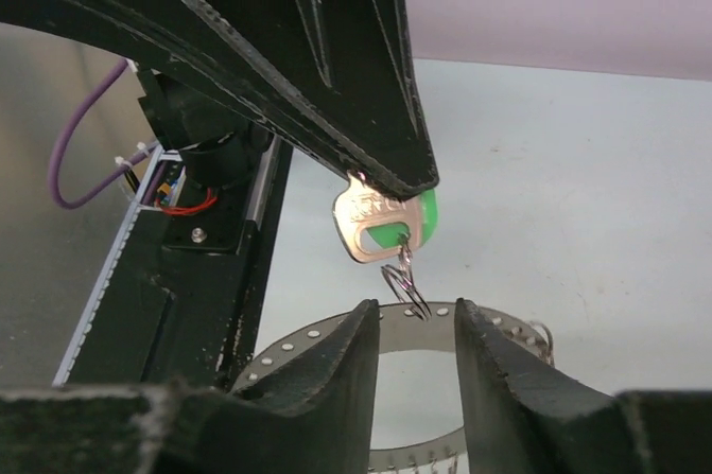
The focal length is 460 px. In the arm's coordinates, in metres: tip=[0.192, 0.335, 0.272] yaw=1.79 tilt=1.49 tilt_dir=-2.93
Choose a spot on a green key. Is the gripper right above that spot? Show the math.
Green key: pixel (381, 232)
Where the gripper would land: (417, 308)
Offset right in the image ≈ -0.013 m
Offset up in the image ≈ 0.002 m
Image right, in the arm's axes = (cos(yaw), sin(yaw)) = (cos(1.79), sin(1.79)) = (-0.217, 0.976)
Image up, in the arm's axes = (-sin(yaw), cos(yaw)) = (-0.976, -0.217)
Move = offset right × image right + offset up × image up = -0.013 × (-0.217, 0.976) + 0.002 × (-0.976, -0.217) = (0.001, -0.013) m
New position = tip + move = (0.192, 0.335) + (0.001, -0.013) = (0.193, 0.322) m
Length of the move = √(0.001² + (-0.013)²) = 0.013 m
Lined up (within 0.02 m)? 0.013 < 0.02, so yes
